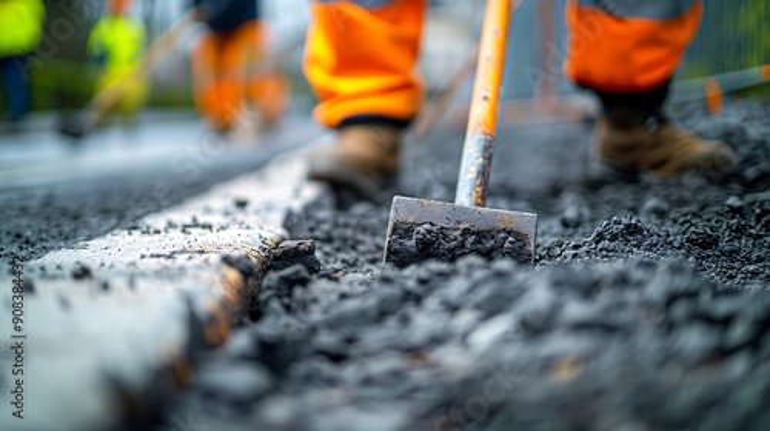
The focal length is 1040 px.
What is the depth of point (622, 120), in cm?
211.0
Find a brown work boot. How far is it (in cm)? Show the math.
Pixel: (656, 147)
Opposite edges: (596, 136), (735, 162)
Size in pixels = sqrt((735 - 596)**2 + (162 - 136)**2) = 141 px
Physical size ~ 28.5 cm
Depth = focal length * physical size / size in pixels = 1040 * 28.5 / 141 = 210.2 cm
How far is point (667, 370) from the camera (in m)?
1.50
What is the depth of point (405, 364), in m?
1.52
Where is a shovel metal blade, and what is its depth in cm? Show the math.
Pixel: (456, 233)
Opposite edges: (388, 230), (536, 234)
Size in pixels = sqrt((536 - 388)**2 + (234 - 230)**2) = 148 px
Physical size ~ 24.2 cm
Depth = focal length * physical size / size in pixels = 1040 * 24.2 / 148 = 170.1 cm
